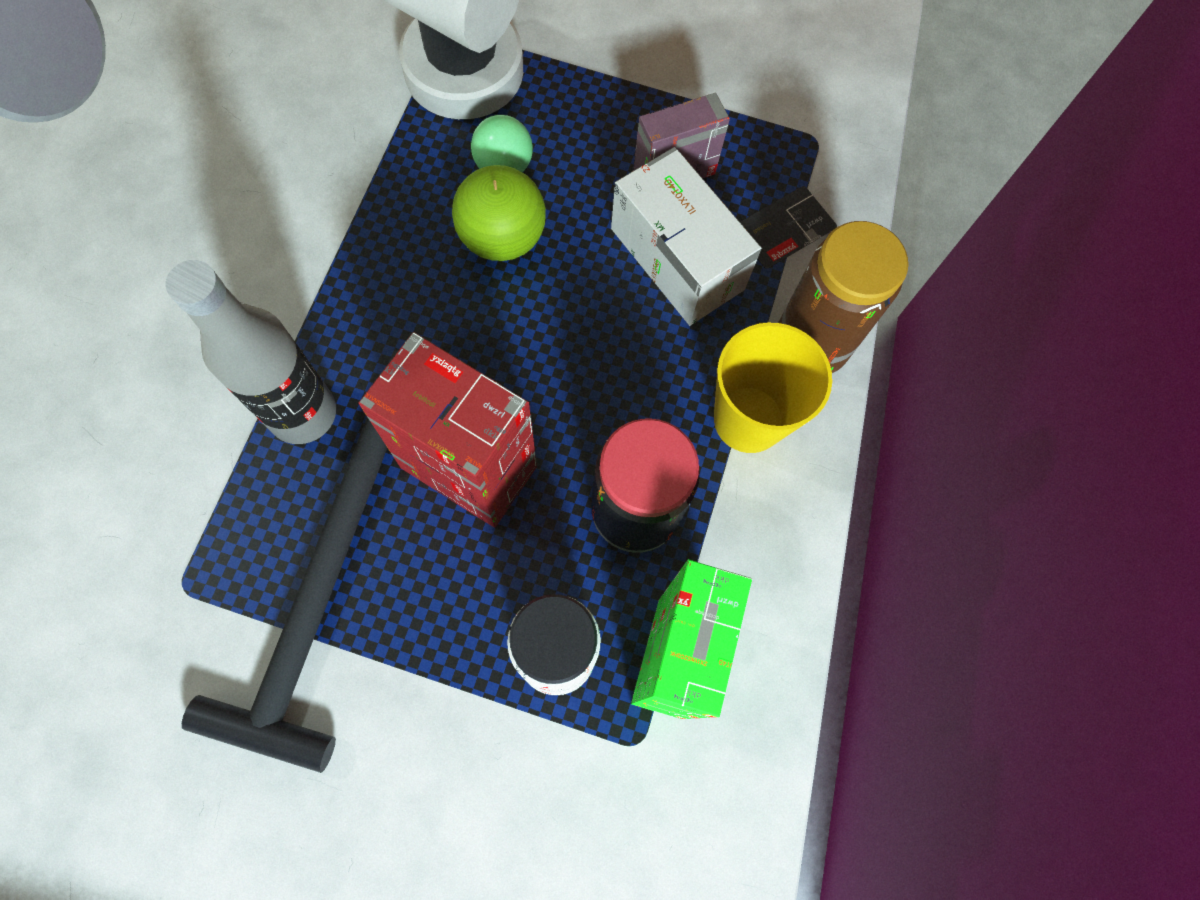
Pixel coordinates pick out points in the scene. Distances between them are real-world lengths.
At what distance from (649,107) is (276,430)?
18.65 inches

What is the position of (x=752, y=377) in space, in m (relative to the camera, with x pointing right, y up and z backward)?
(0.132, 0.063, -0.752)

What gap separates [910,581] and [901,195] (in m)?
0.86

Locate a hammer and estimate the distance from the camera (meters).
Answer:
[297,634], 0.672 meters

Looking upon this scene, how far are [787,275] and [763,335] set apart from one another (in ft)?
0.48

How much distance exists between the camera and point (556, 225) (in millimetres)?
817

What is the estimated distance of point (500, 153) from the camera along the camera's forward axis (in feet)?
2.57

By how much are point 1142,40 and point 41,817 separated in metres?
1.27

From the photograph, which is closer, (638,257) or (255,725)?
(255,725)

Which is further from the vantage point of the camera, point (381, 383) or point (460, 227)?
point (460, 227)

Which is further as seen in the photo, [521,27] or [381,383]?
[521,27]

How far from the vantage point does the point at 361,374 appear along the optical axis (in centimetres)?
76.5

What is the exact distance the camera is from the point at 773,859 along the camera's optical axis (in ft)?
2.17

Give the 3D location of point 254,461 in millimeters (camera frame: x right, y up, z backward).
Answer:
(-293, -10, -738)

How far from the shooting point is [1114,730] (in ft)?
2.36

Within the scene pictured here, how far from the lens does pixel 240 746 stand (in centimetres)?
65.1

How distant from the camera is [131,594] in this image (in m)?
0.70

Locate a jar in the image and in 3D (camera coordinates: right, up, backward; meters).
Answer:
[554, 643], at (-0.029, -0.124, -0.557)

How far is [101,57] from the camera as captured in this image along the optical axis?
0.43 metres
